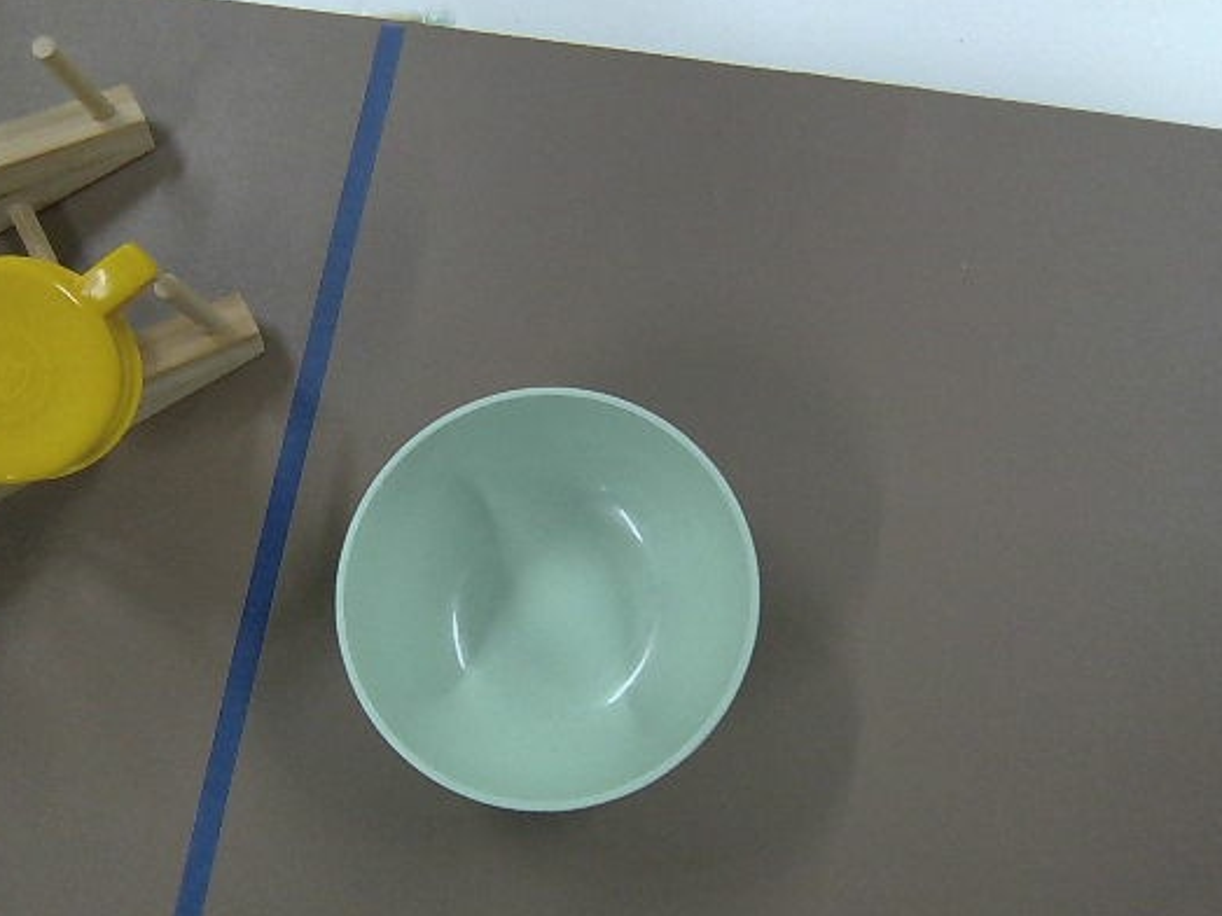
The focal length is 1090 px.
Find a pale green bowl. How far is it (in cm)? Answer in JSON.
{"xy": [545, 599], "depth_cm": 39.0}
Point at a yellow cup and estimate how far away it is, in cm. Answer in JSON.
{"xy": [1, 365], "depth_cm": 31.8}
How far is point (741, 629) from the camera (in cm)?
33.9
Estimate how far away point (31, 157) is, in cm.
40.9
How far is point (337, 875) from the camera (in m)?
0.386
